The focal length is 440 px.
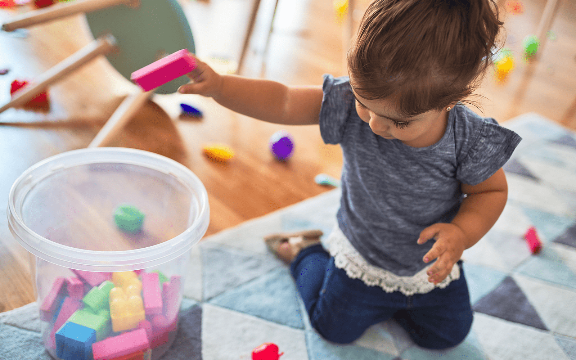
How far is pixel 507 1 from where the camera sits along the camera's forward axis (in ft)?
7.80

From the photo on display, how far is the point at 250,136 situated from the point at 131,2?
42cm

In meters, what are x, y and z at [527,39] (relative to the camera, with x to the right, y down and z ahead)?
(1.10, -0.65, 2.02)

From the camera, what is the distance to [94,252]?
496 mm

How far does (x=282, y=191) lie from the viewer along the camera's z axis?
101 cm

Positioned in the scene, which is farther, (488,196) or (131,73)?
(131,73)

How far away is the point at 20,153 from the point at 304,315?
68 cm

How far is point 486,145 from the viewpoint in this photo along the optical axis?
60 cm

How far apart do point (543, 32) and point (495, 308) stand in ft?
5.29

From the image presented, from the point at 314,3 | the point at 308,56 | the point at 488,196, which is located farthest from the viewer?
the point at 314,3

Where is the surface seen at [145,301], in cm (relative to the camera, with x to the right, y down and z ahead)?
(-19, 16, 59)

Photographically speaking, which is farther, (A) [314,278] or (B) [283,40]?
(B) [283,40]

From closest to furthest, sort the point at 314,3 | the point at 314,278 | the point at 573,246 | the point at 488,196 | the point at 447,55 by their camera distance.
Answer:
the point at 447,55 < the point at 488,196 < the point at 314,278 < the point at 573,246 < the point at 314,3

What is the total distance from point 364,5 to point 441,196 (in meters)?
1.80

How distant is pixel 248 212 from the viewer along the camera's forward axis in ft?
3.07

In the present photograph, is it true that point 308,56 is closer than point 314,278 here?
No

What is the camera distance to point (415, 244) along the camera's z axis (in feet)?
2.31

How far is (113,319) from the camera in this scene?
58 cm

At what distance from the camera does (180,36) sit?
979 millimetres

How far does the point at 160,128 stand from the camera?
1116mm

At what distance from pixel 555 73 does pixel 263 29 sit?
1.29 meters

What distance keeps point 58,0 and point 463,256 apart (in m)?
1.45

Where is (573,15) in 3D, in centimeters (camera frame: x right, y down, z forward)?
(166, -96, 255)
